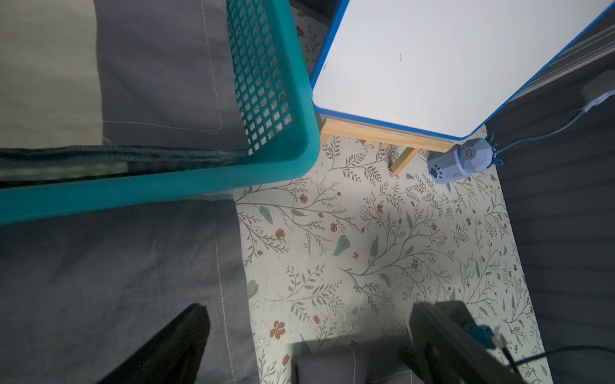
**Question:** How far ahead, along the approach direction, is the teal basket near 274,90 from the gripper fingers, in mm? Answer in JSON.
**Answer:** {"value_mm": 134}

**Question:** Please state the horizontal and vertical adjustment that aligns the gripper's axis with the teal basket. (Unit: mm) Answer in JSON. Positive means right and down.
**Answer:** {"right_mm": -27, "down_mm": -77}

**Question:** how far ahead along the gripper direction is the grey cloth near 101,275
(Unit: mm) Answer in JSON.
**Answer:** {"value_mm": 47}

